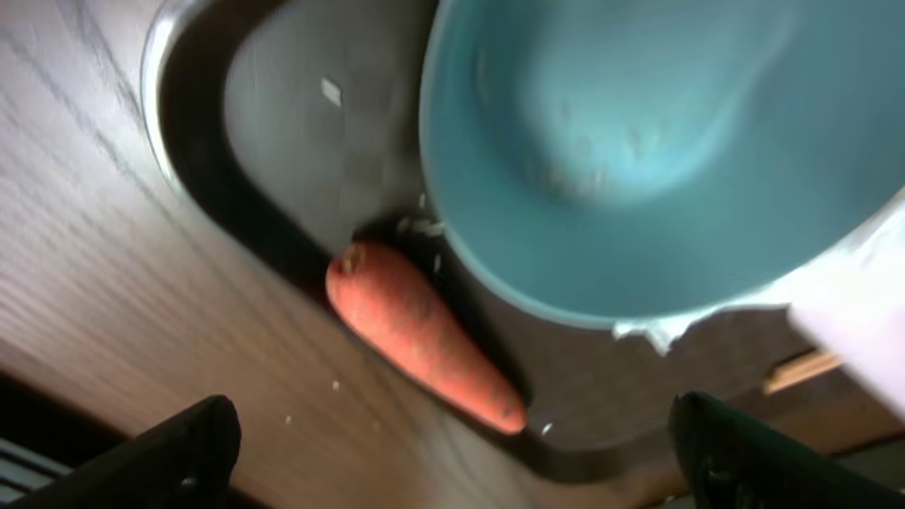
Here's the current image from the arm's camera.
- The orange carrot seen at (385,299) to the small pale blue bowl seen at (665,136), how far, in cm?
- It comes to 10.2 centimeters.
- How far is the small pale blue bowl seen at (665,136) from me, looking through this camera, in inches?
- I'd say 5.6 inches.
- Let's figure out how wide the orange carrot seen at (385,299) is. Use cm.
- 2.6 centimeters
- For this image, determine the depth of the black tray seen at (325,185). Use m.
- Roughly 0.147 meters from the viewpoint.
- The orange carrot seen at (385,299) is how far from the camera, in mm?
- I'd say 145 millimeters.
